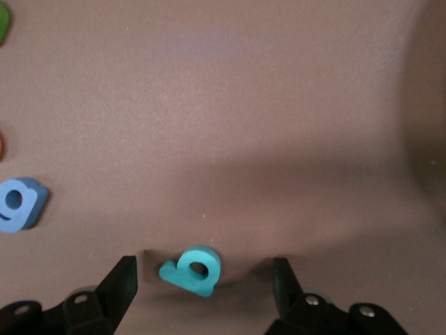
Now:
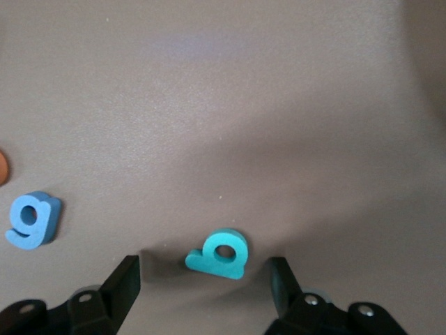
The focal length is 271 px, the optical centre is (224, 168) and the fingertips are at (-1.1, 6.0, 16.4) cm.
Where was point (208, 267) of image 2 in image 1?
[180, 281]
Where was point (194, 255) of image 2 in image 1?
[169, 267]
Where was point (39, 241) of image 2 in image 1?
[19, 227]
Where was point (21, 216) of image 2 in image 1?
[6, 199]
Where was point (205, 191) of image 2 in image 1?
[190, 207]
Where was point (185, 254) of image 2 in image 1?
[160, 264]
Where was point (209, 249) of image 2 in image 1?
[184, 264]
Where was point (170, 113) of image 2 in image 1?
[170, 128]
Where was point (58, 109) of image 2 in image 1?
[62, 102]
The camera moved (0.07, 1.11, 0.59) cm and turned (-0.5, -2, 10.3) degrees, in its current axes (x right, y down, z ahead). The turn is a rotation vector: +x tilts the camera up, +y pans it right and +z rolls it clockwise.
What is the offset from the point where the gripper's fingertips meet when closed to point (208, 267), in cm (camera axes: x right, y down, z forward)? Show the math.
Same point in image 1: (180, 281)
Lens distortion: small
With the camera's turn undone = (180, 281) rotated by (0.5, 2, -10.3) degrees = (210, 283)
Parallax in y = 283 - 267 = 16 px
Pixels from centre = 283 - 168 = 115 px
Depth = (focal length * move down - pixels from centre * move ahead) / parallax = (271 * 1.11 - 115 * 0.59) / 16 = (300.81 - 67.85) / 16 = 232.96 / 16 = 14.6 cm
Right of the camera = (x - centre x) * depth / focal length = (208 - 224) * 14.6 / 271 = -0.9 cm
Down from the camera = (y - centre y) * depth / focal length = (267 - 168) * 14.6 / 271 = 5.3 cm
From the fingertips = (right, down, depth) - fingertips = (-0.9, 5.3, 14.6) - (-1.1, 6.0, 16.4) = (0.2, -0.7, -1.8) cm
Between the fingers? yes
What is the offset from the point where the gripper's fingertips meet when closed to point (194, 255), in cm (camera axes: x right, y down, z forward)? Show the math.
Same point in image 1: (169, 267)
Lens distortion: small, but the point shifts too little to triangulate reliably
Estimated depth ≈ 14.5 cm
Right of the camera = (x - centre x) * depth / focal length = (194 - 224) * 14.5 / 271 = -1.6 cm
Down from the camera = (y - centre y) * depth / focal length = (255 - 168) * 14.5 / 271 = 4.7 cm
From the fingertips = (right, down, depth) - fingertips = (-1.6, 4.7, 14.5) - (-1.1, 6.0, 16.4) = (-0.5, -1.3, -1.9) cm
Between the fingers? maybe
